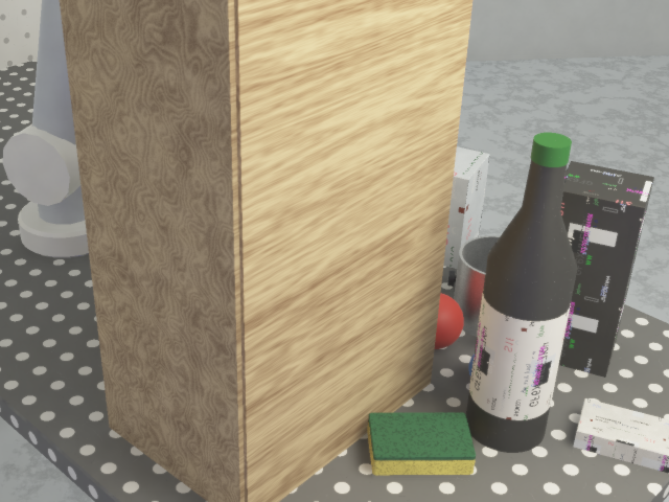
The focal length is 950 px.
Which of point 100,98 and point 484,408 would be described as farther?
point 484,408

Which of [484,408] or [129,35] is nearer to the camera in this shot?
[129,35]

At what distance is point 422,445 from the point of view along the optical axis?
0.859 metres

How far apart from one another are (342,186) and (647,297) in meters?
1.922

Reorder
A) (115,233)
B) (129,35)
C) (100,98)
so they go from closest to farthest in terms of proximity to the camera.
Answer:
(129,35) → (100,98) → (115,233)

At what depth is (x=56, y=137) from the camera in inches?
42.89

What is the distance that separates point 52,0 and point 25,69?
2.438 ft

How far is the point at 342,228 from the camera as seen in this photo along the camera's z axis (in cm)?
74.6

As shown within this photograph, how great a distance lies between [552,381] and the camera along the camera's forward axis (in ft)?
2.836

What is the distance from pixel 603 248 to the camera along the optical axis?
36.35 inches

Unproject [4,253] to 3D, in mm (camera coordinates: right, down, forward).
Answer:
(-407, 3, 1158)

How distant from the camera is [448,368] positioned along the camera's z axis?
3.266 ft

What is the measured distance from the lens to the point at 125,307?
0.791 m

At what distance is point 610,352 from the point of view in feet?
3.199

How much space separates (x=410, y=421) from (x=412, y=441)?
27 millimetres

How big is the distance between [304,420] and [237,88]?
32.7 cm

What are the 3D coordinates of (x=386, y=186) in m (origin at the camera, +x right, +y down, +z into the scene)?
(0.042, -0.052, 0.772)

